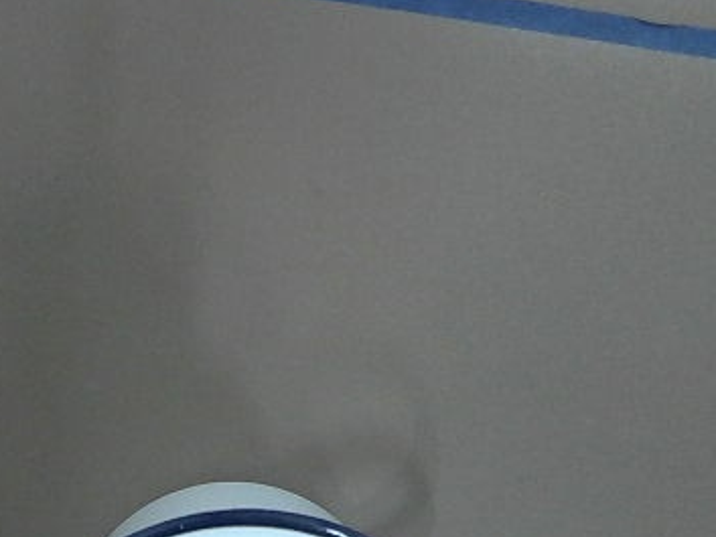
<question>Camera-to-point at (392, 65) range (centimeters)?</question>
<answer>31 centimetres</answer>
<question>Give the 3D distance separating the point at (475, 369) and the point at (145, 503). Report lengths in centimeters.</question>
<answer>11 centimetres</answer>
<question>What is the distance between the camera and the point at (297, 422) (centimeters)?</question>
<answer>29 centimetres</answer>
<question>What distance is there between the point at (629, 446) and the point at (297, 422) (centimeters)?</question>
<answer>10 centimetres</answer>
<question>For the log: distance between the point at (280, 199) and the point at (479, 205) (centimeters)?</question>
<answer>6 centimetres</answer>
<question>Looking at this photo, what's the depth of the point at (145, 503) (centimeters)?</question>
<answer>28 centimetres</answer>
